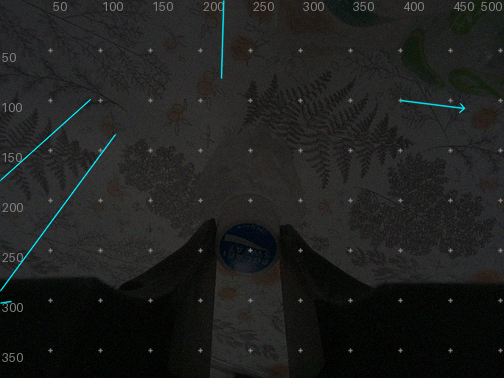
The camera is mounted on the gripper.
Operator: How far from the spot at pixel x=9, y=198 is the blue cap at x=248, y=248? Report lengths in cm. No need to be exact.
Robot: 31 cm
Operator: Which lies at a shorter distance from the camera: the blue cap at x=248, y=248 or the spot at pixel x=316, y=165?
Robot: The blue cap at x=248, y=248
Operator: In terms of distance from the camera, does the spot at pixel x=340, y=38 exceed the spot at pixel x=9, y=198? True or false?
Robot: False
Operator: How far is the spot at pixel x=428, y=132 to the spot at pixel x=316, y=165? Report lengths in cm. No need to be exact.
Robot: 10 cm
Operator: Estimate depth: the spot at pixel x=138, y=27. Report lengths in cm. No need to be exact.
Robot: 24 cm
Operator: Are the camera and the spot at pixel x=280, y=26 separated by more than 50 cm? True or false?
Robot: False
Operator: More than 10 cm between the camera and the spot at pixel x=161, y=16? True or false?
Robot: True
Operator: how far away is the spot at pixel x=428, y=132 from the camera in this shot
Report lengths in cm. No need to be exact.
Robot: 28 cm
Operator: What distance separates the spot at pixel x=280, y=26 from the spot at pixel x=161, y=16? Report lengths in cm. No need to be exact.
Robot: 9 cm
